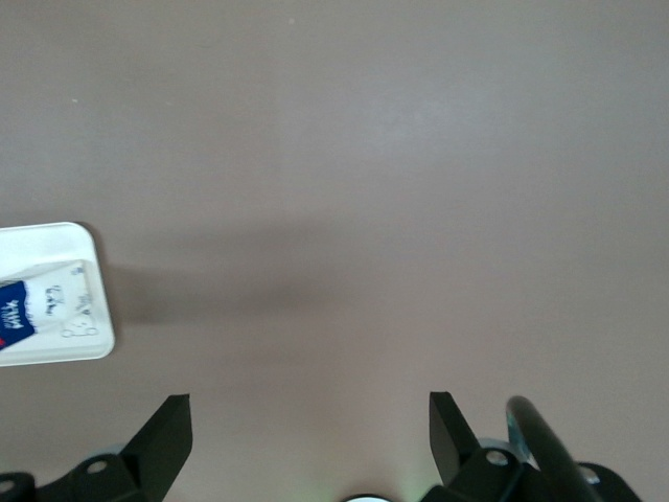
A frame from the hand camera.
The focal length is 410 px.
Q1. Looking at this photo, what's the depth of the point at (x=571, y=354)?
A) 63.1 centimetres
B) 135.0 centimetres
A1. A

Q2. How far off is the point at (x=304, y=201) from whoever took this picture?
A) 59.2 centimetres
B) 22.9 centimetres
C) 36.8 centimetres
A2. A

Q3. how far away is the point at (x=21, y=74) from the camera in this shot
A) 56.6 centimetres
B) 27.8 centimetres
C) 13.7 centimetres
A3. A

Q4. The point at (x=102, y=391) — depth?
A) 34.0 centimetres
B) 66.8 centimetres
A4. B

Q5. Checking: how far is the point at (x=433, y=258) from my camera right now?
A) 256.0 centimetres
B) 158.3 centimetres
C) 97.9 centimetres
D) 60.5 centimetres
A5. D

